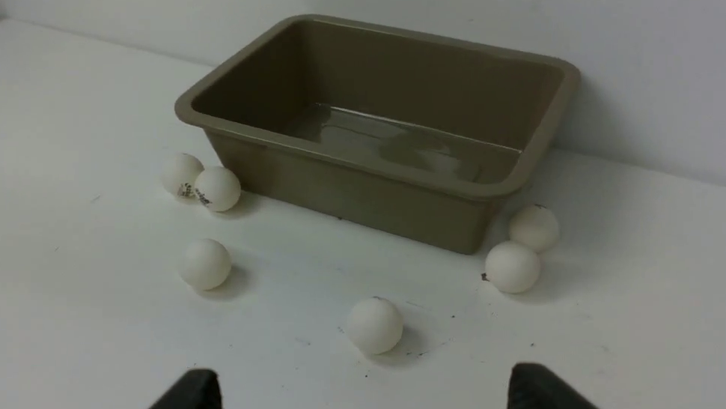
Checking: how far is the point at x=3, y=313 from my camera right now, in centimeters? Digits only.
51.6

How far away does the point at x=257, y=19 sit from the point where this was shot, in centimeters? Digits only.
75.6

Depth of the point at x=97, y=246 from the viewer, in centimeters? Digits only.
57.4

Depth of the point at x=670, y=73 from the viewer, in centimeters? Digits only.
60.1

